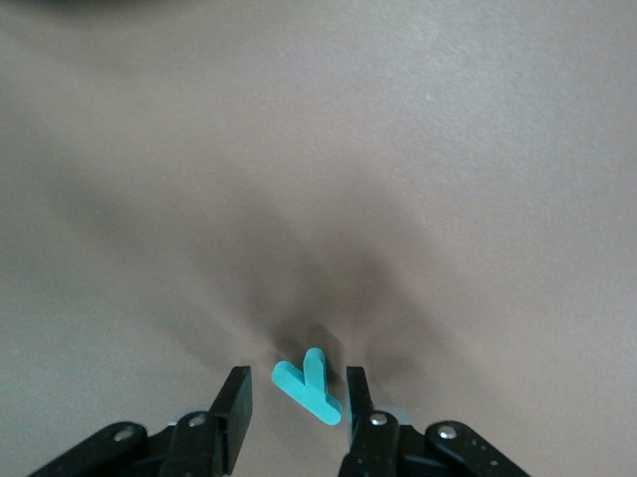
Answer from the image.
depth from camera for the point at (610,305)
The camera is 144 mm from the point at (610,305).
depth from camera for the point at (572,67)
The camera is 129 mm from the point at (572,67).
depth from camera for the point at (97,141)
The camera is 153 mm from the point at (97,141).
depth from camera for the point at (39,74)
The camera is 149 mm from the point at (39,74).
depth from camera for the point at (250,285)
The camera is 159 mm from the point at (250,285).
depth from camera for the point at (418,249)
The camera is 148 mm from the point at (418,249).
